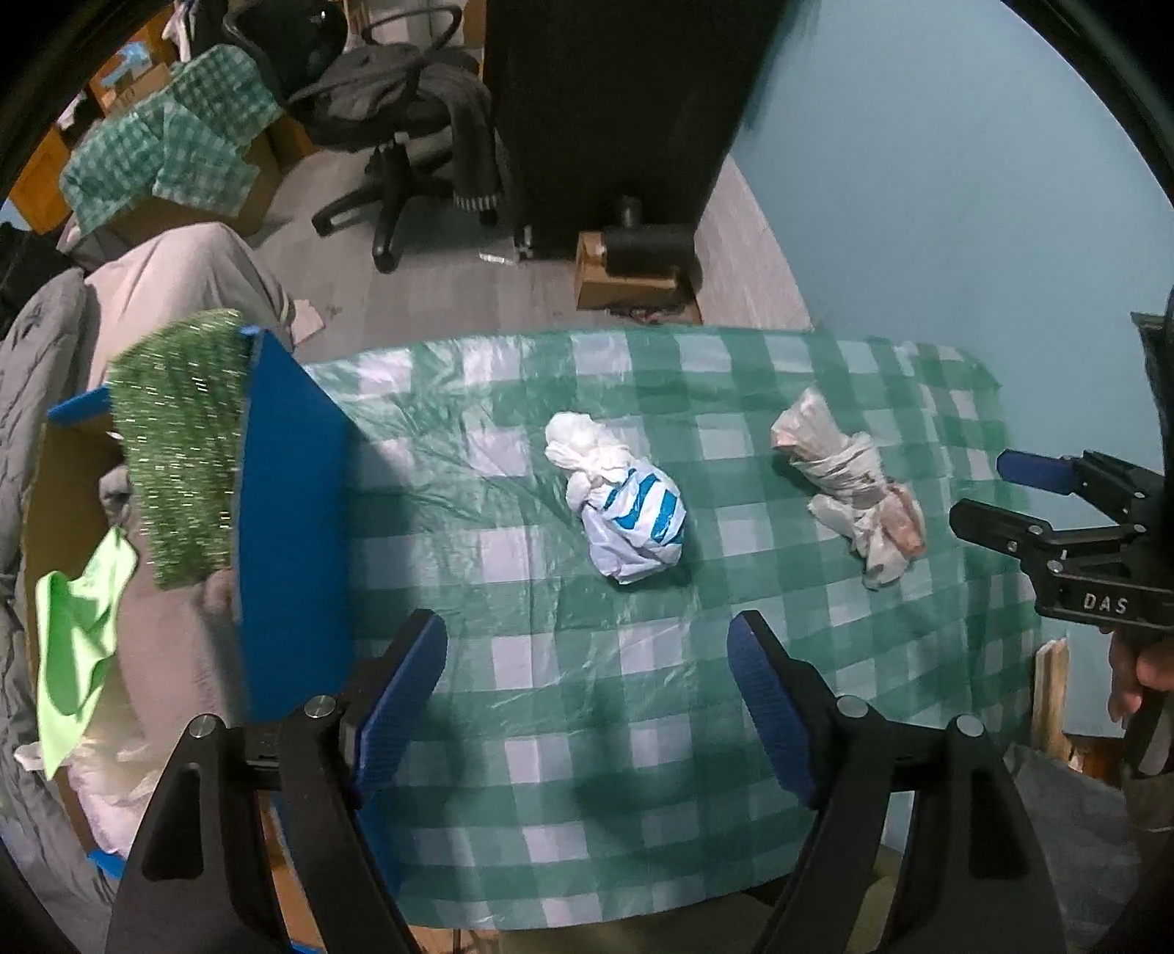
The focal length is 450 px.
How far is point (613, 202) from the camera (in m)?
0.92
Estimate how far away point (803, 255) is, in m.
0.63
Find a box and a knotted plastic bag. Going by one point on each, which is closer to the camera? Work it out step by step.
Box: at (596, 289), depth ≈ 103.5 cm
Knotted plastic bag: at (629, 508), depth ≈ 21.2 cm
Depths: 21.2 < 103.5
Closer: knotted plastic bag
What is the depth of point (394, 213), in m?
1.02
